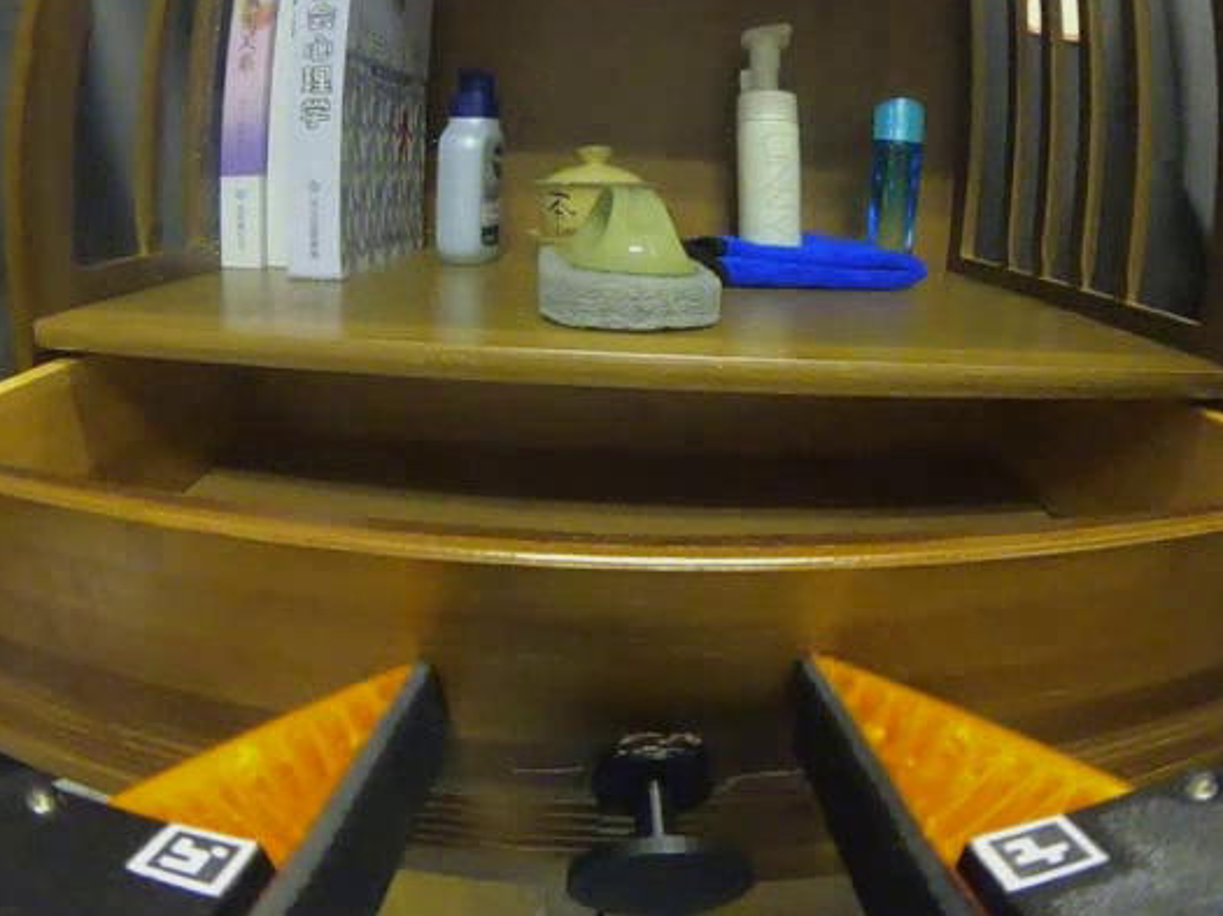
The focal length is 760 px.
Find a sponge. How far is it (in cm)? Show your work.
Location: (585, 297)
Edge pixels: (540, 283), (718, 305)
Apparent size = sqrt((718 - 540)**2 + (305 - 283)**2) = 179 px
Real size ~ 7.1 cm
Distance = focal length * real size / apparent size = 760 * 7.1 / 179 = 30.1 cm
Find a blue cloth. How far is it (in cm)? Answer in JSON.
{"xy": [835, 262], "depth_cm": 43.5}
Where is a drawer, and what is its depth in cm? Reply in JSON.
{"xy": [161, 541], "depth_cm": 13.3}
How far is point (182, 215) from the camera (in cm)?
38.8
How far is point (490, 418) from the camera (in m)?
0.458
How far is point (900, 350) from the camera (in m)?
0.284
